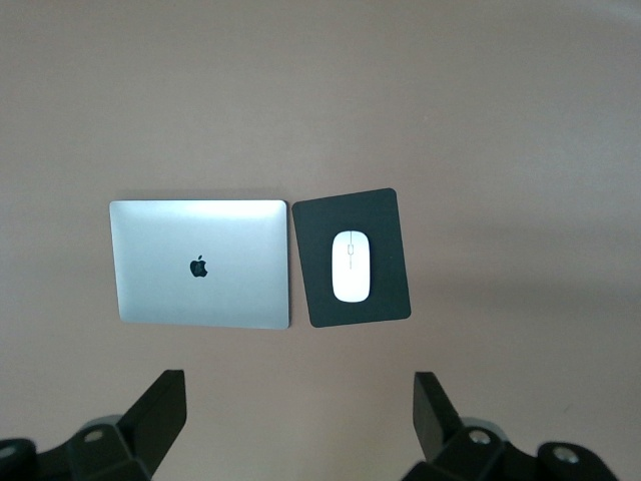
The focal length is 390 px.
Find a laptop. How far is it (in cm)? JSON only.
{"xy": [198, 263], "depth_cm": 64.3}
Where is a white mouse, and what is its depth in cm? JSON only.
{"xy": [351, 248], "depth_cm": 59.5}
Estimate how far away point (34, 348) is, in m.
0.720
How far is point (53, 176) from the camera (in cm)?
66.5
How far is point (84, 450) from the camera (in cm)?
9.7
